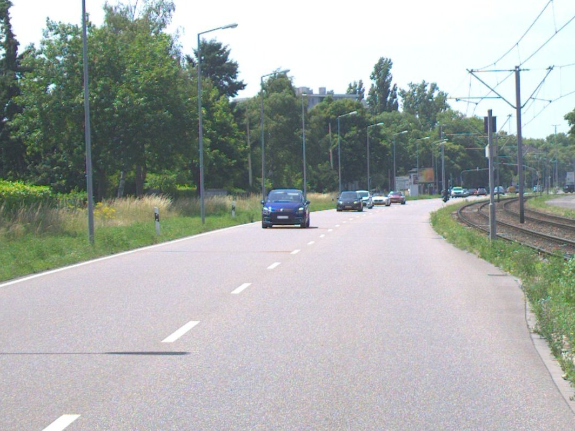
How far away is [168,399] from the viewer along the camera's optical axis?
1368 cm

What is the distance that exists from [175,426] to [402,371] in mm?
4019

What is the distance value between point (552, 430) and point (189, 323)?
10.1 metres

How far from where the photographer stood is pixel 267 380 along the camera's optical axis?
15061 millimetres

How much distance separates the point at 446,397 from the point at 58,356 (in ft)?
16.3

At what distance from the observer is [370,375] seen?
608 inches

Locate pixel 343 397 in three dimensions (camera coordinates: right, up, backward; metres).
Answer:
(0.41, -1.35, -13.76)

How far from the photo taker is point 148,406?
13240 millimetres

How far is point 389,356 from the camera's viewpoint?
17362mm

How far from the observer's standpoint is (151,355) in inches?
692

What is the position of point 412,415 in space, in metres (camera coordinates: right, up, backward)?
(0.86, -1.37, -12.77)

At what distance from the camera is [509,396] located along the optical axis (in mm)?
13879

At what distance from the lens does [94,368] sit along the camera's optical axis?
16.2 meters

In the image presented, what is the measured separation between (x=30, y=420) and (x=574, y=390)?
13.9ft

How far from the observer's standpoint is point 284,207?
3053 inches

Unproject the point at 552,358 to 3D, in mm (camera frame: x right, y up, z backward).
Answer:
(2426, -1303, -16883)
